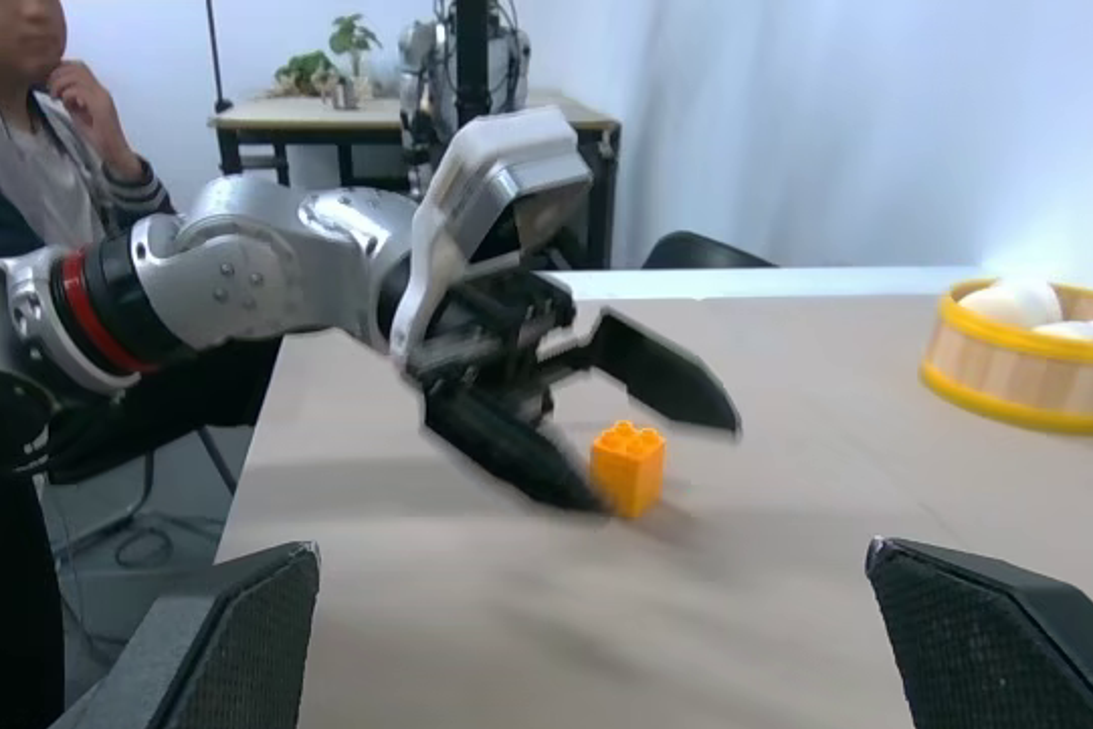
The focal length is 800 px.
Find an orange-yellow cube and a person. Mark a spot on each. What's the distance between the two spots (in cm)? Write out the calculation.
Orange-yellow cube: pixel (625, 465), depth ≈ 40.3 cm
Person: pixel (7, 81), depth ≈ 99.4 cm
Gap in the image plane ≈ 85.6 cm
Depth gap = 99.4 − 40.3 = 59.1 cm
Total distance = √(gap in the image plane² + depth gap²) = √(85.6² + 59.1²) = 104.0 cm
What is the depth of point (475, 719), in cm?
29.7
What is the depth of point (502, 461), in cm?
29.0
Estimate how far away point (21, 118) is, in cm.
104.1
